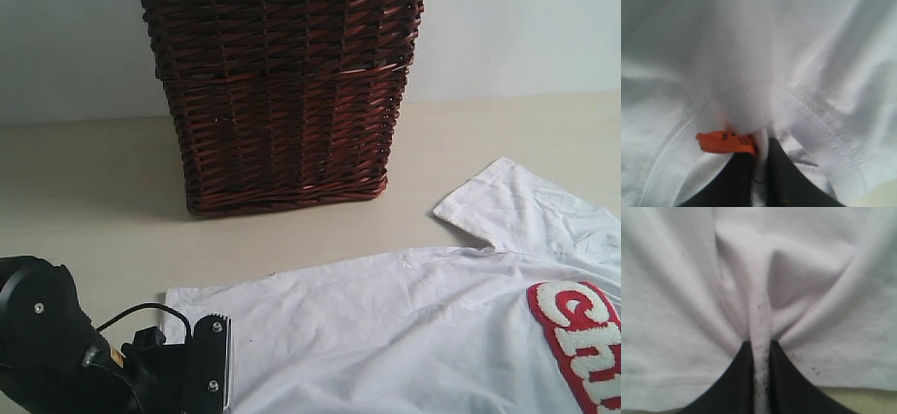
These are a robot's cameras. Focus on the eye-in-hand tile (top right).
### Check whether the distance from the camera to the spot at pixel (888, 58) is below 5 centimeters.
no

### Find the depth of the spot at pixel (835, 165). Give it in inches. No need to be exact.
around 5 inches

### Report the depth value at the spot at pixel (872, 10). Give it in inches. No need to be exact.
around 4 inches

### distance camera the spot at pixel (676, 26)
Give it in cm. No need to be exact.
around 10 centimeters

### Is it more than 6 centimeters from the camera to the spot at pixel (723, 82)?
yes

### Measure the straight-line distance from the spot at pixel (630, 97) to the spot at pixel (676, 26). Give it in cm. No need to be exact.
around 4 centimeters

